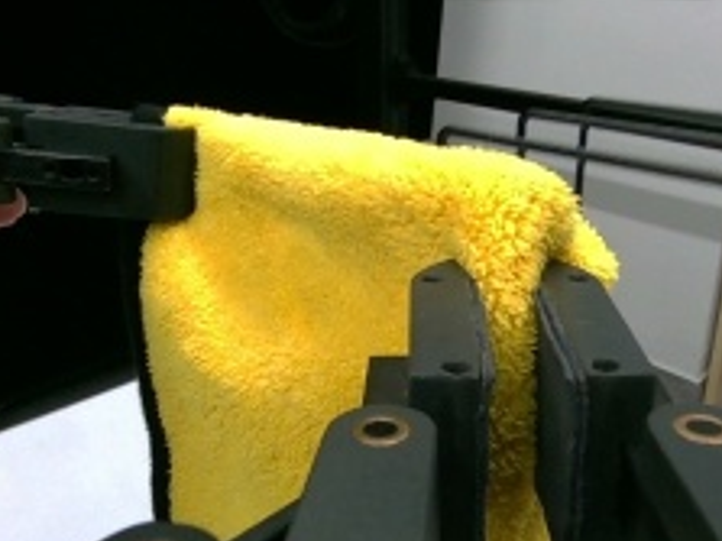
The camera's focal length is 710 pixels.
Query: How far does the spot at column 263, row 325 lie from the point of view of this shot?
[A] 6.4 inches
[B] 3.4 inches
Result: A
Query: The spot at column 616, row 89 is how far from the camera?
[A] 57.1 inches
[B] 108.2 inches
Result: A
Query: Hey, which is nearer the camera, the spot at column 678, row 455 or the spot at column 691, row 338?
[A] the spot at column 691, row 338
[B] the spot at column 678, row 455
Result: B
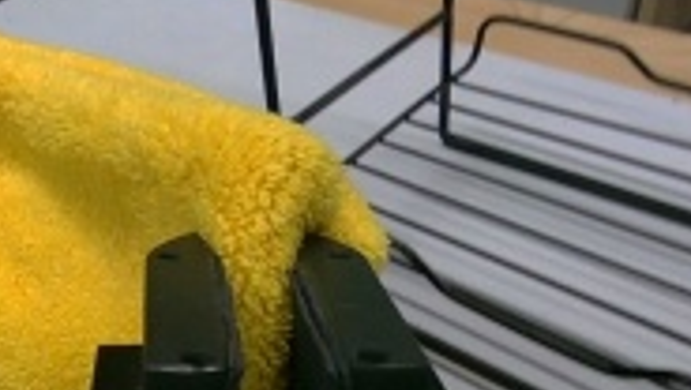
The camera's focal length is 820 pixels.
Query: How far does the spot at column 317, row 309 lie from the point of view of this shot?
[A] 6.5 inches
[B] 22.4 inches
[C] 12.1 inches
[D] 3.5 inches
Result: D
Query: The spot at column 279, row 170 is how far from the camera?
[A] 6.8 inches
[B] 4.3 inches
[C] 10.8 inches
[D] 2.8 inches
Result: B
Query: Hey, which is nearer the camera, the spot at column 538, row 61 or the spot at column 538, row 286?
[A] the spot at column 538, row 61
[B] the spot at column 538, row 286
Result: B
